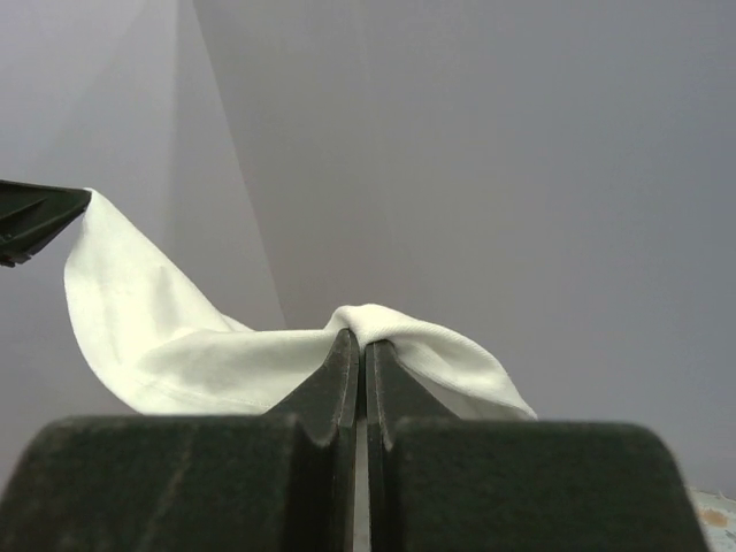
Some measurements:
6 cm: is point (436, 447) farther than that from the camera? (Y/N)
N
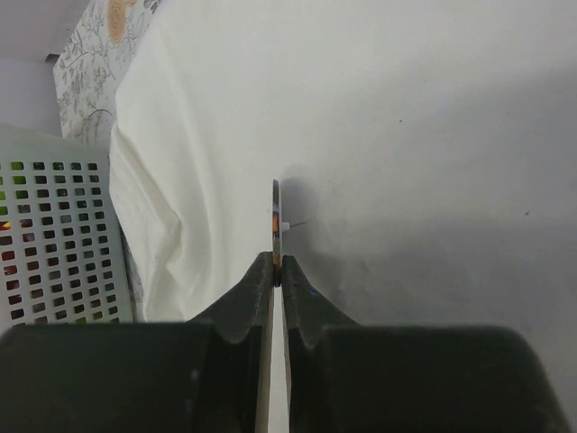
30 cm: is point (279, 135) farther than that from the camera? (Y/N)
N
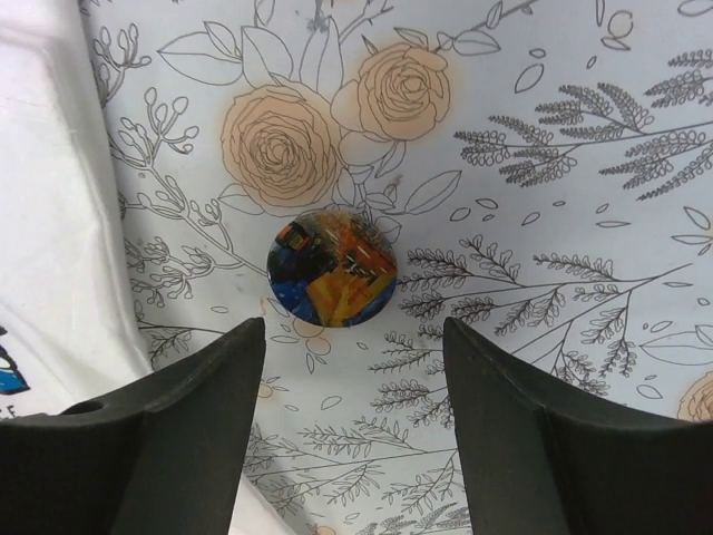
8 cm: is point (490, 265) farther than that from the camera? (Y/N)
Y
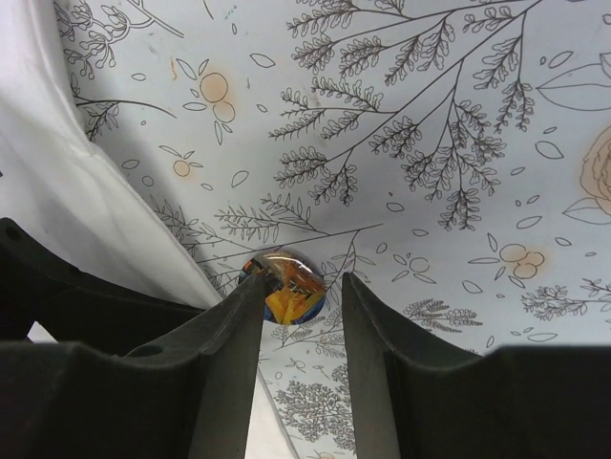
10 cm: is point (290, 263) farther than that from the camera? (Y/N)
Y
